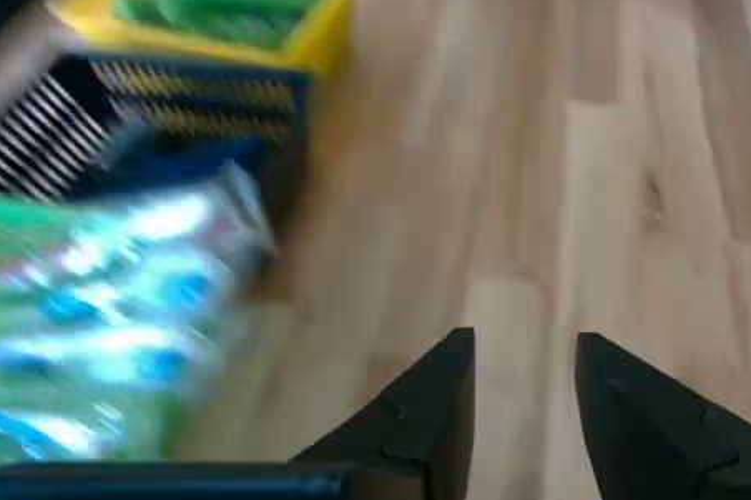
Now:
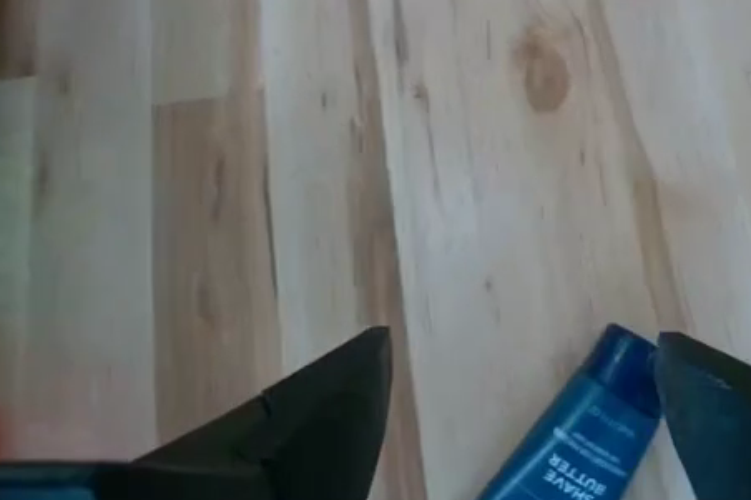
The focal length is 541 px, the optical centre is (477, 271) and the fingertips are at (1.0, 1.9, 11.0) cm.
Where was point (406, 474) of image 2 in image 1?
out of view
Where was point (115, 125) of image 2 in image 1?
[335, 360]
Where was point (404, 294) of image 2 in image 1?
out of view
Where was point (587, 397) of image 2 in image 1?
out of view
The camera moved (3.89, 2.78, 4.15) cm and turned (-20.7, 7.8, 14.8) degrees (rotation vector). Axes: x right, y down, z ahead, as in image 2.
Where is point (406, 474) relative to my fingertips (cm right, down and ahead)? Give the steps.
Same point in image 1: out of view, so can't triangulate
Depth by eye ~ 18.0 cm
Right of the camera = (x - centre x) * depth / focal length = (406 - 477) * 18.0 / 541 = -2.4 cm
Down from the camera = (y - centre y) * depth / focal length = (474 - 271) * 18.0 / 541 = 6.8 cm
Offset = (right, down, depth) - fingertips = (-2.4, 6.8, 18.0) - (1.0, 1.9, 11.0) = (-3.4, 4.9, 7.0) cm
Would the fingertips close on that exact spot? no
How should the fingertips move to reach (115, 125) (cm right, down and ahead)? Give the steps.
Same point in image 1: (335, 360)
Lens distortion: small
Without the rotation = (335, 360) rotated by (20.7, -7.8, -14.8) degrees = (257, 209)
Disparity in x = 257 - 115 = 142 px
Pixels from centre = 257 - 477 = -220 px
Depth = (focal length * move right - pixels from centre * move ahead) / disparity = (541 * 3.89 - (-220) * 4.15) / 142 = (2104.49 - (-913)) / 142 = 3017.49 / 142 = 21.2 cm
Right of the camera ~ -14.4 cm
Down from the camera ~ -5.8 cm
Offset = (right, down, depth) - fingertips = (-14.4, -5.8, 21.2) - (1.0, 1.9, 11.0) = (-15.4, -7.7, 10.2) cm
Would the fingertips close on that exact spot? no
